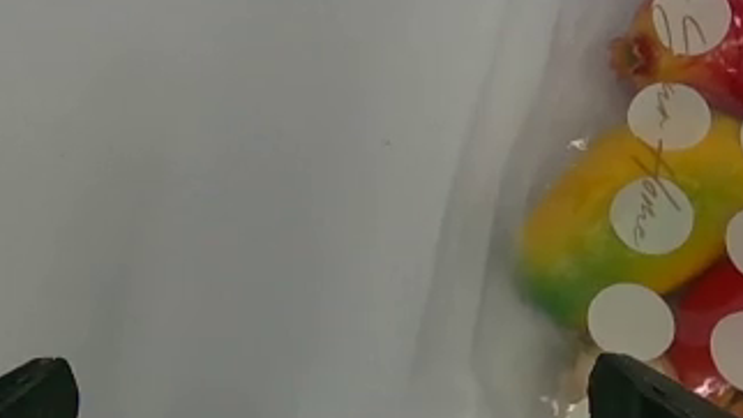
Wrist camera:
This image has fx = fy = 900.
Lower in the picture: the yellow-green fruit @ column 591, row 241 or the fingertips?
the fingertips

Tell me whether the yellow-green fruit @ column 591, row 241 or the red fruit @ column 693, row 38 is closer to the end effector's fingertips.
yellow-green fruit

